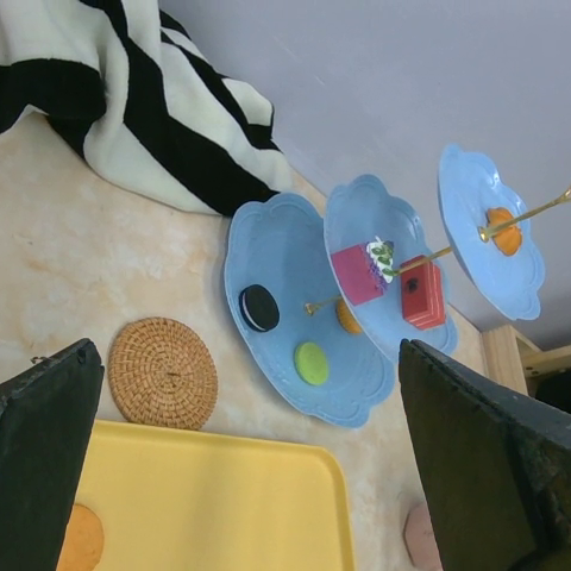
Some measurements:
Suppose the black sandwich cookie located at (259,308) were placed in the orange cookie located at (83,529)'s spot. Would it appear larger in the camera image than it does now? yes
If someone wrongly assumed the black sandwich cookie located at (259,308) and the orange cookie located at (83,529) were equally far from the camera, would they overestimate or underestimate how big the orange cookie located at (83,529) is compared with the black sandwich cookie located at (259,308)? overestimate
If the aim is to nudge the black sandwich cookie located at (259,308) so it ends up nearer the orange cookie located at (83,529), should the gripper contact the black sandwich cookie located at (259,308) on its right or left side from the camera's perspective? right
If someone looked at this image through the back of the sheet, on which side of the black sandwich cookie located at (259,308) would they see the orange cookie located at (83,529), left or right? right
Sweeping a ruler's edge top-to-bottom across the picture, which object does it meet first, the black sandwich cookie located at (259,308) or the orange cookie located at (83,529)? the black sandwich cookie
